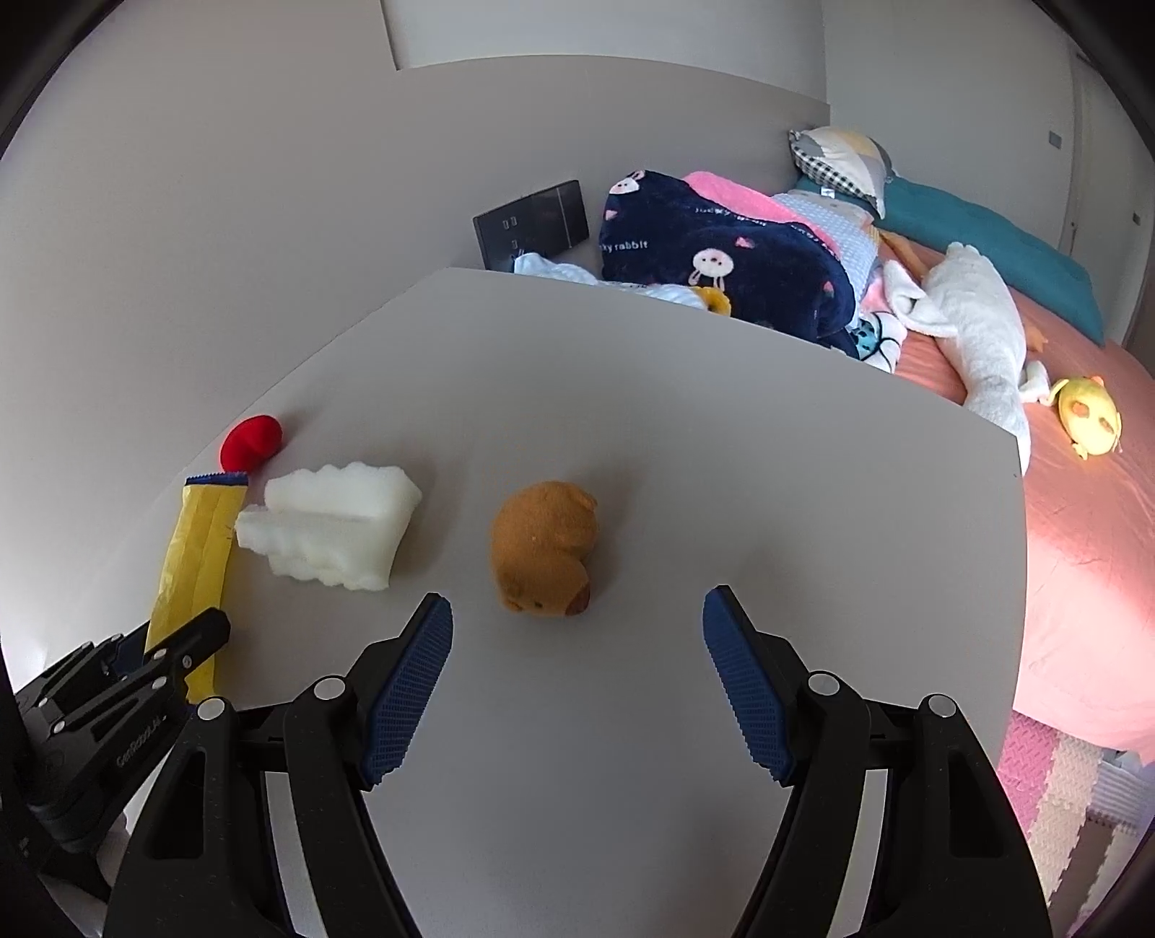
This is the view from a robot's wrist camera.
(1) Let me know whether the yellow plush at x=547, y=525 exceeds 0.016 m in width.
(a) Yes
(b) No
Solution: (a)
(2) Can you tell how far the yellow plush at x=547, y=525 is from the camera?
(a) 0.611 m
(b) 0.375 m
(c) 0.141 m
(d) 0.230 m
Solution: (c)
